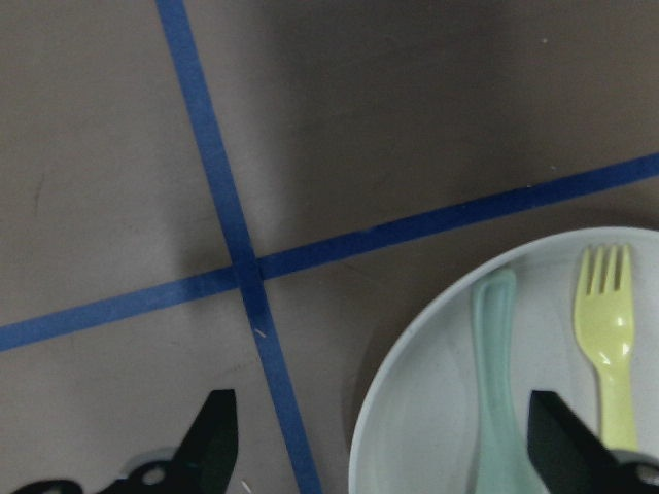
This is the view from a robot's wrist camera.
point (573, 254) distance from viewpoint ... 21 centimeters.
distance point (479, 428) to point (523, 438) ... 2 centimeters.
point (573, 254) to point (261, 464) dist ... 18 centimeters.
